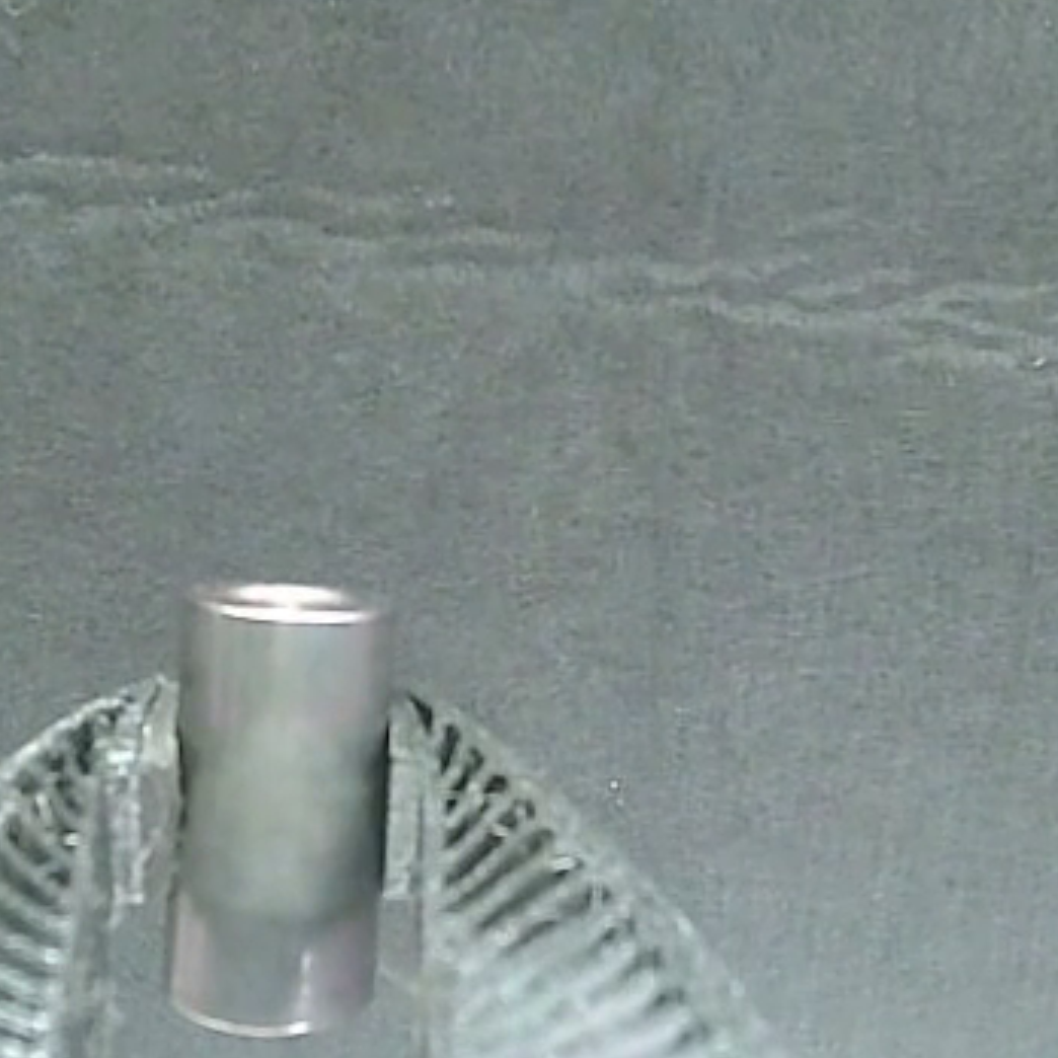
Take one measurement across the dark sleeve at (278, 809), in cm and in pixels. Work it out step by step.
Actual size: about 1.9 cm
Edges: (184, 807), (384, 813)
Apparent size = sqrt((384 - 184)^2 + (813 - 807)^2) = 200 px
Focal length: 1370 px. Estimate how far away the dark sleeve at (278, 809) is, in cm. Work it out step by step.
Depth = focal length * actual size / apparent size = 1370 * 1.9 / 200 = 13.0 cm
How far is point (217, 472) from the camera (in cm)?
26.6
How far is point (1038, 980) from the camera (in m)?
0.291
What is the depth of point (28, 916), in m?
0.099
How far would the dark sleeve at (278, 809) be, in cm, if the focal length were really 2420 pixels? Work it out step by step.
Depth = focal length * actual size / apparent size = 2420 * 1.9 / 200 = 23.0 cm
